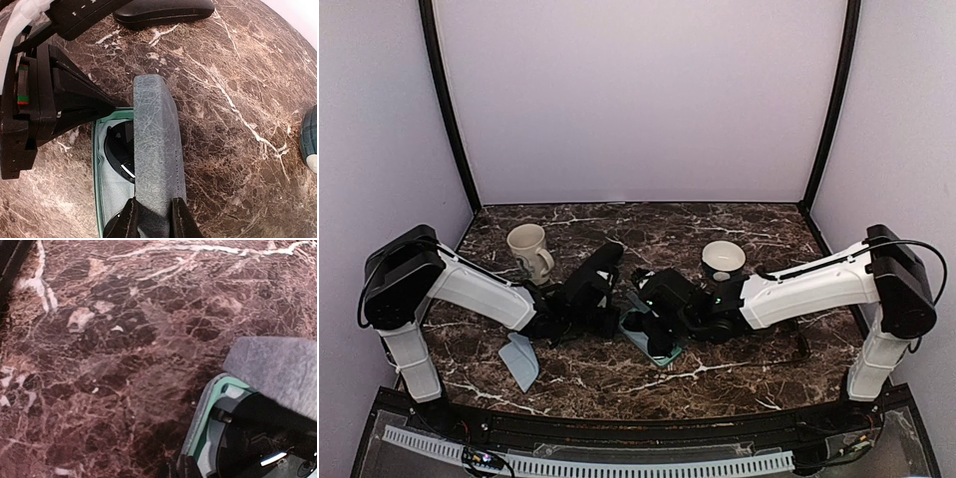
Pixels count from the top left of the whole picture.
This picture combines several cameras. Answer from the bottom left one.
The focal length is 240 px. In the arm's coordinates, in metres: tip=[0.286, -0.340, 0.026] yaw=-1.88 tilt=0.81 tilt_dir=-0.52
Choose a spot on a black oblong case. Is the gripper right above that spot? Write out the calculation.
Black oblong case: at (0, 243)
Going straight down, the gripper lands at: (171, 460)
Offset right in the image: about -0.099 m
Offset up in the image: about 0.102 m
Image right, in the arm's axes = (cos(yaw), sin(yaw)) = (cos(-1.88), sin(-1.88)) = (-0.304, -0.953)
Image up, in the arm's axes = (-sin(yaw), cos(yaw)) = (0.953, -0.304)
Move = offset right * image right + offset up * image up = -0.099 * (-0.304, -0.953) + 0.102 * (0.953, -0.304) = (0.127, 0.063) m
Target = tip + move = (0.286, -0.340) + (0.127, 0.063) = (0.413, -0.277) m
Length of the move = sqrt(0.127^2 + 0.063^2) = 0.142 m
Lined up (within 0.02 m)? 0.142 >= 0.02, so no
